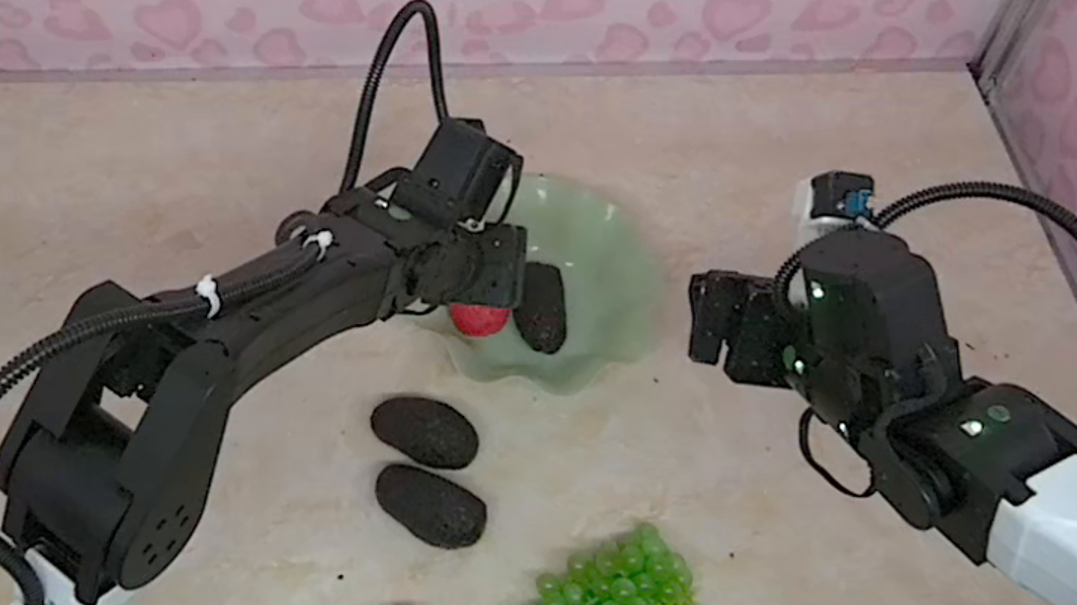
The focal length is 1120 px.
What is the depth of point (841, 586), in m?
0.88
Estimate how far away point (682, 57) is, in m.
1.26
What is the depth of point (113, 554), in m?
0.53
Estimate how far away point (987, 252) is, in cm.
107.7
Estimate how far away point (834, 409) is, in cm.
64.6
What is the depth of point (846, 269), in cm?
61.2
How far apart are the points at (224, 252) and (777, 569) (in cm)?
56.2
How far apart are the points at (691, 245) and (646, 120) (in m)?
0.17
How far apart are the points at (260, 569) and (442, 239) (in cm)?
33.6
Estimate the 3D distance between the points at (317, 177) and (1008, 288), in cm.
67.0
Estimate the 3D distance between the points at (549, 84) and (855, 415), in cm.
64.1
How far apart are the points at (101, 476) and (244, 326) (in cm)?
10.1
